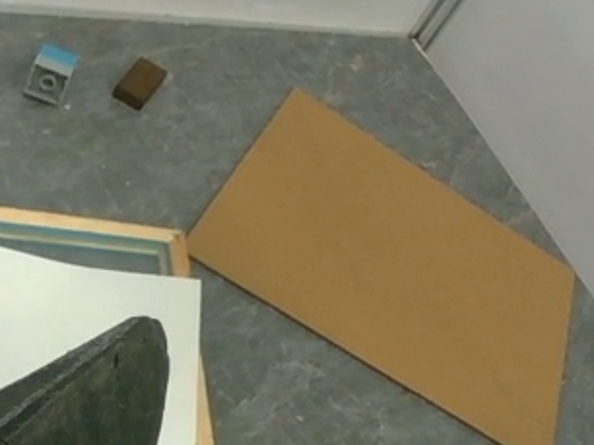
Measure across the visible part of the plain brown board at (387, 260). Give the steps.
True size ~ 40.2 cm
Endpoints: (237, 167), (561, 367)
Apparent size = sqrt((561 - 237)**2 + (367 - 167)**2) = 381 px
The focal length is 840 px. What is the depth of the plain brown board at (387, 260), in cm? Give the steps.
Depth = focal length * true size / apparent size = 840 * 40.2 / 381 = 88.6 cm
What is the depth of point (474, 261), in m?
0.941
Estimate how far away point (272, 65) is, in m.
0.976
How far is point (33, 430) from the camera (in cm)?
9.7
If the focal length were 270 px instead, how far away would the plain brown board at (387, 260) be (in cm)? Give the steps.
Depth = focal length * true size / apparent size = 270 * 40.2 / 381 = 28.5 cm
